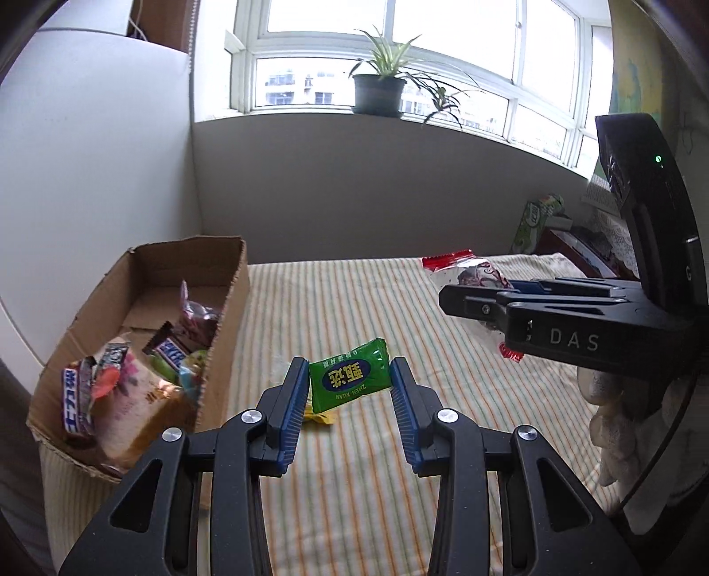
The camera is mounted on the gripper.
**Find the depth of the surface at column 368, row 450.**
About 174 mm from the camera.

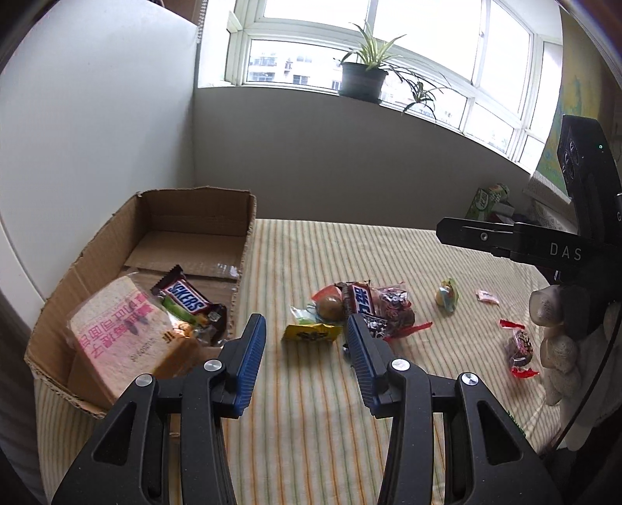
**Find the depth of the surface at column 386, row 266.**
About 300 mm from the camera.

